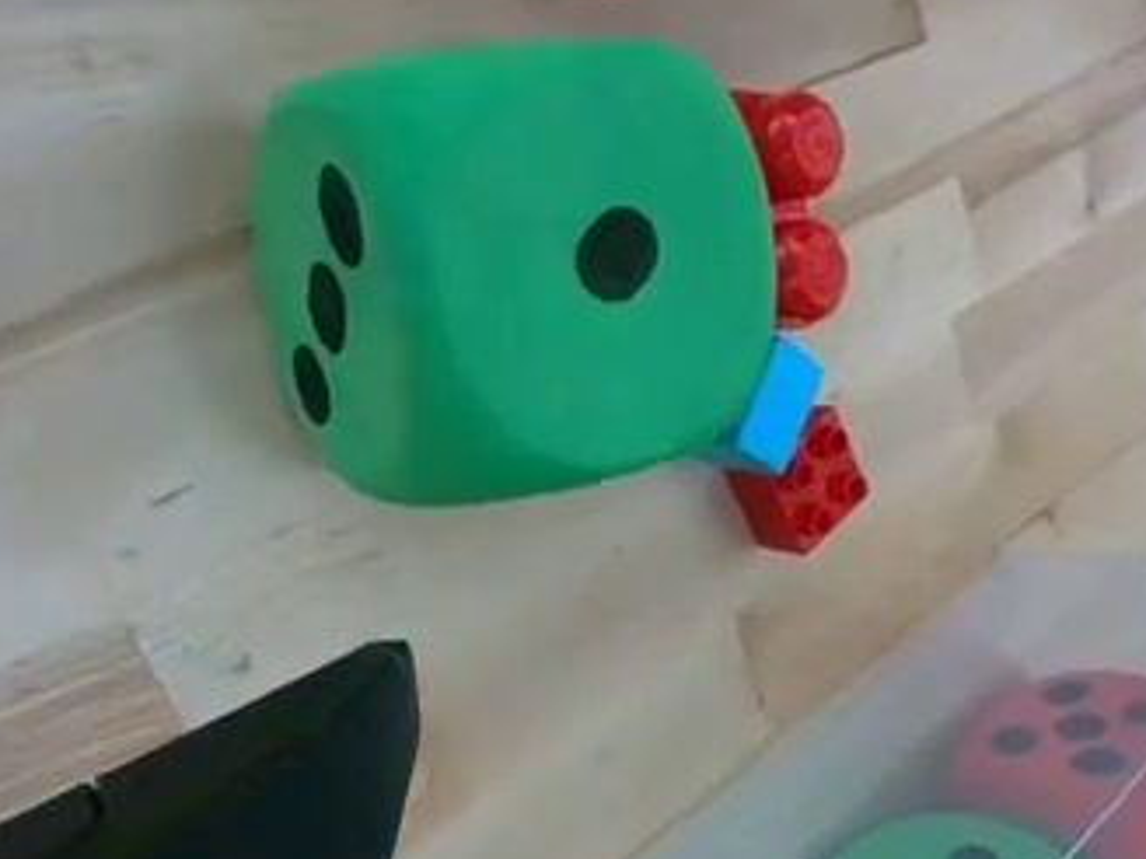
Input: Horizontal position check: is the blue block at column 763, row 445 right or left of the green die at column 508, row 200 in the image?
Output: Right.
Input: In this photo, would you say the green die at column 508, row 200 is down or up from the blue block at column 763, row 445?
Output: Up.
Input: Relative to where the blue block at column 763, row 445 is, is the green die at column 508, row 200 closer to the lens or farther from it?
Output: Closer.
